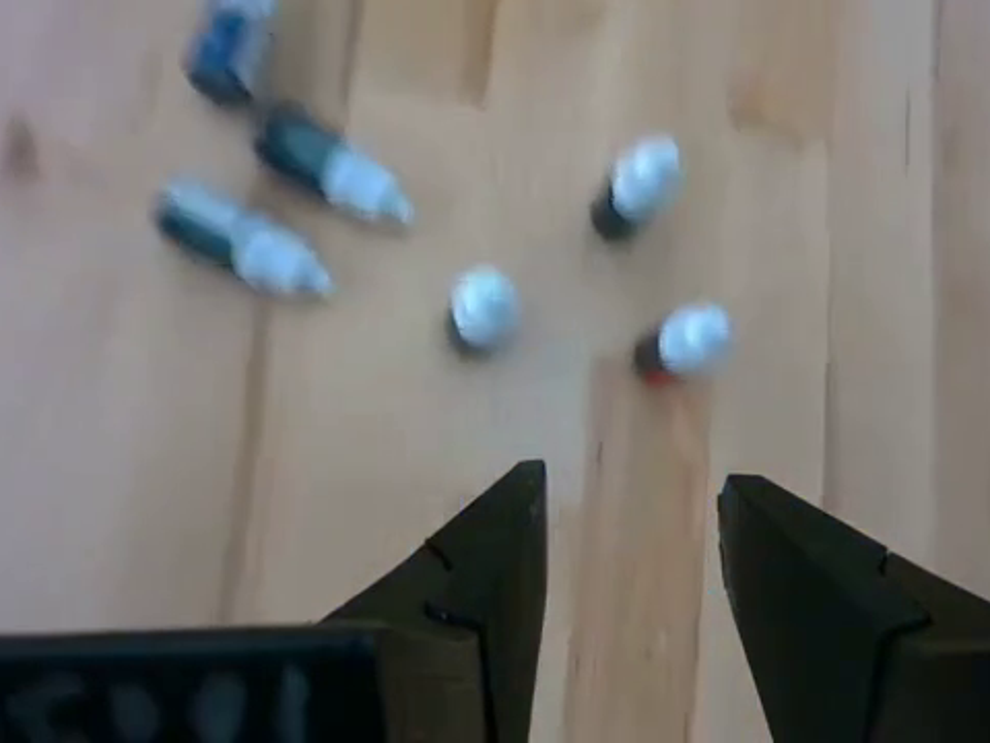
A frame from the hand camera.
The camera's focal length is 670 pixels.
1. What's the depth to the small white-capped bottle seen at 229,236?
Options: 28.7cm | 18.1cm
18.1cm
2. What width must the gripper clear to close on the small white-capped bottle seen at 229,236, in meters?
0.017m
